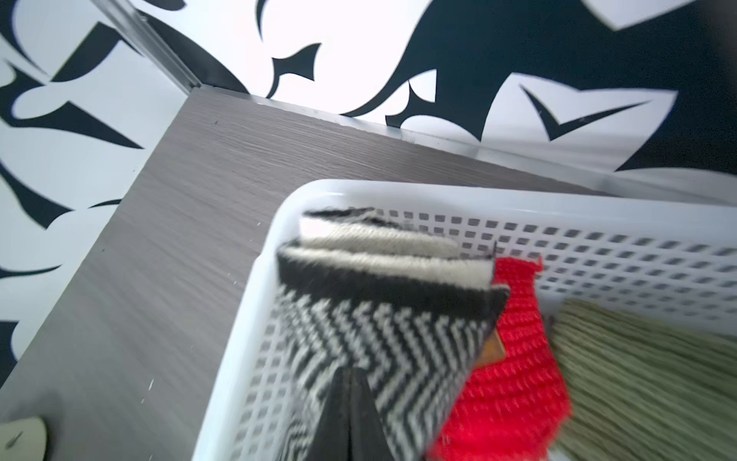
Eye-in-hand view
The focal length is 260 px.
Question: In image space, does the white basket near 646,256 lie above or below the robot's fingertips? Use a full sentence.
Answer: In the camera image, the white basket near 646,256 is above the robot's fingertips.

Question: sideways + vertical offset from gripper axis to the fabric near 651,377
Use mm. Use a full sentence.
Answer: In the gripper's own frame, pointing the fingers straight at the fabric near 651,377 calls for a shift of 153 mm to the right and 37 mm down.

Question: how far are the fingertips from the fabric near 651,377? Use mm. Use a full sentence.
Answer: The fabric near 651,377 sits 160 mm from the gripper's fingertips.

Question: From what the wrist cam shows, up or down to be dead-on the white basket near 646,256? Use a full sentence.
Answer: Judging by the wrist camera, the tool tip reaches alignment with the white basket by moving up.

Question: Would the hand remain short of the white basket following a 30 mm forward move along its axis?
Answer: Yes.

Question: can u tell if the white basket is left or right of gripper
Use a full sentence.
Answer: Aligning the TCP with the white basket requires a shift to the right.

